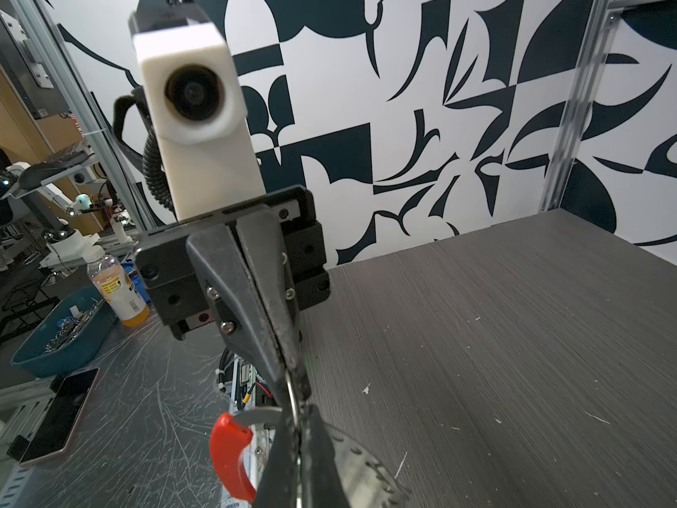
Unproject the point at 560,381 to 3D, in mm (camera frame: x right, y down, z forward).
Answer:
(316, 173, 459)

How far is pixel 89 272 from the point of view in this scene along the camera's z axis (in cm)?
55.2

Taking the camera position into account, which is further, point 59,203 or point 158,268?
point 59,203

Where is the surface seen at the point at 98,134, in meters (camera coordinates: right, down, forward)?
(-0.471, -0.221, 0.499)

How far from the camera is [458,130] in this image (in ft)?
2.334

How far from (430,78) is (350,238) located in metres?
0.379

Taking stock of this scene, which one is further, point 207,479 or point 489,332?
point 489,332

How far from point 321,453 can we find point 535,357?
0.533 metres

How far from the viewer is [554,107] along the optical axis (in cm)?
74.1

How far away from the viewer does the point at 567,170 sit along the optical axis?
2.632 feet

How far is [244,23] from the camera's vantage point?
50.0 cm

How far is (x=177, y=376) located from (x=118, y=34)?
1.961 ft

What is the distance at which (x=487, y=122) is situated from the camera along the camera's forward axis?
0.720 meters

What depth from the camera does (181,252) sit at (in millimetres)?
129

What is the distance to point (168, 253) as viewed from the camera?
12.6cm

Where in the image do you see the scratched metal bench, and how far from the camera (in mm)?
(158, 396), 481 mm

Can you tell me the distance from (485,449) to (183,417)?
45.5 cm

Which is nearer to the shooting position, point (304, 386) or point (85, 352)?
point (304, 386)
